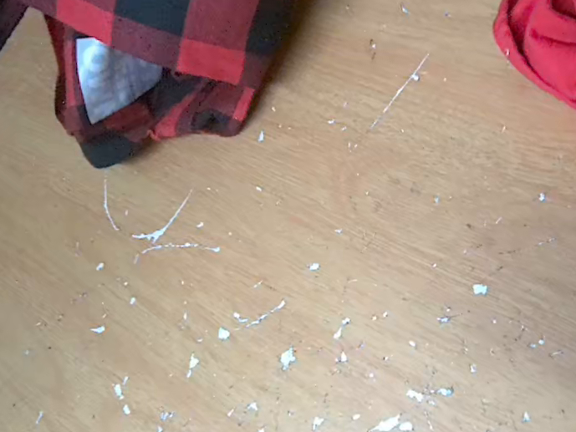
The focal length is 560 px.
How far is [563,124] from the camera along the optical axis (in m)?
0.288

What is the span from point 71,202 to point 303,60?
21.1cm

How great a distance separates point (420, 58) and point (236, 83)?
121 millimetres

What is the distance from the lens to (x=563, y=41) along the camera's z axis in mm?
249

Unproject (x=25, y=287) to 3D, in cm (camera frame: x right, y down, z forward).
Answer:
(-19.3, 5.2, 46.1)

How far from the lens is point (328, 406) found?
296 mm

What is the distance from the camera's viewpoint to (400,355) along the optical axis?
0.286m

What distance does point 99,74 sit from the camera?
39.2cm

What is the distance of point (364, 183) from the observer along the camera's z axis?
0.339 m

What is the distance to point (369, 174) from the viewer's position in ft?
1.112

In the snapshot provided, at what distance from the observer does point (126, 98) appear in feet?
1.331

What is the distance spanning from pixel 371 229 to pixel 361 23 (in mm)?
144

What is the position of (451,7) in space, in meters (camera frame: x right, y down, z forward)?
(0.106, -0.124, 0.356)

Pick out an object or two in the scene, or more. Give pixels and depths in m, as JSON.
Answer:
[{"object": "white label", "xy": [109, 76], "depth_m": 0.393}]

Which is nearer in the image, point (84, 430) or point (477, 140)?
point (477, 140)

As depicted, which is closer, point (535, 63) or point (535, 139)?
point (535, 63)

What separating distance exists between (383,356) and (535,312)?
0.267 feet
